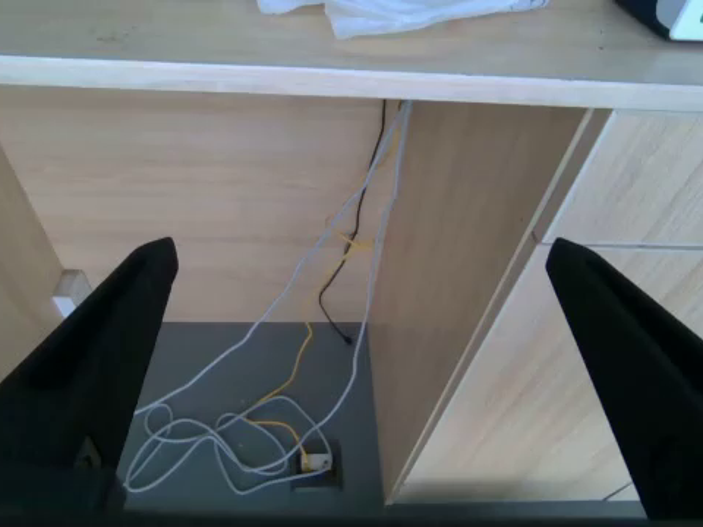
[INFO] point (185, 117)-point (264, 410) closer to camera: point (185, 117)
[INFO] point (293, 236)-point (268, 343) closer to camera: point (293, 236)
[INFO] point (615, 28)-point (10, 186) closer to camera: point (615, 28)
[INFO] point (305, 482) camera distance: 1.083 meters
